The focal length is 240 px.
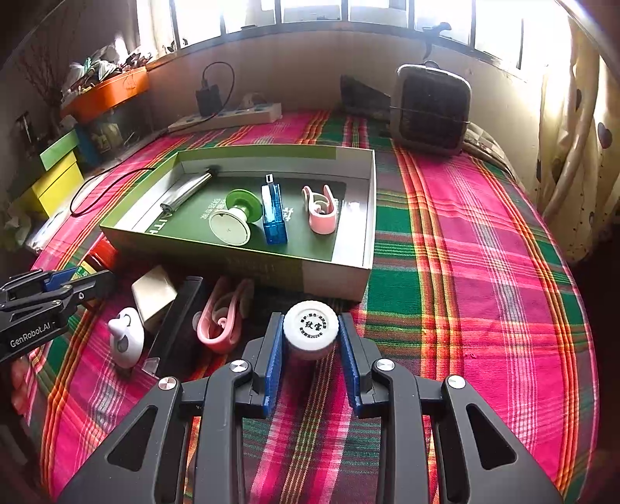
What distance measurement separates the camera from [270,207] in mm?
175

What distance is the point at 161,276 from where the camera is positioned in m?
0.143

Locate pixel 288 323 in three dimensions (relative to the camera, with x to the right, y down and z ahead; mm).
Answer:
(-10, 30, 112)

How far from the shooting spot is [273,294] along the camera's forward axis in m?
0.154

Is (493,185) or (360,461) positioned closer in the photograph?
(360,461)

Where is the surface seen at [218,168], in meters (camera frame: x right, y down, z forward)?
(-0.109, -0.112, 0.258)

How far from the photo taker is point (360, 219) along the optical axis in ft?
0.641

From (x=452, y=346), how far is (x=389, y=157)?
9.89 inches

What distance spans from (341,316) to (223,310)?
6.8 cm

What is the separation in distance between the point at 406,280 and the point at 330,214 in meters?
0.072

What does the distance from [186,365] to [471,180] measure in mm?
364

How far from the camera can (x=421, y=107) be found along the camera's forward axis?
9.86 inches

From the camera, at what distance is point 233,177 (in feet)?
0.825

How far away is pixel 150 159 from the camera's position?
0.344 m

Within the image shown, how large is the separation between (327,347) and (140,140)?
2.306ft

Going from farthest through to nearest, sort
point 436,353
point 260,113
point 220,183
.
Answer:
point 260,113, point 220,183, point 436,353

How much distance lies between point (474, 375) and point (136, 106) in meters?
0.802

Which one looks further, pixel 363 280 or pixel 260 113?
pixel 260 113

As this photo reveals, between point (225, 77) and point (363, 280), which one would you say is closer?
point (363, 280)

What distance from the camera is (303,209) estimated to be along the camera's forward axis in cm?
20.7

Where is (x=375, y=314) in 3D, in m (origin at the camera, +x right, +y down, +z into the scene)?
(0.042, 0.033, 0.141)

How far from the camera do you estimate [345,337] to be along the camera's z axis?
0.099 m

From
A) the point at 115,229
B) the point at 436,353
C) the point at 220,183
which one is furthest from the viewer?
the point at 220,183
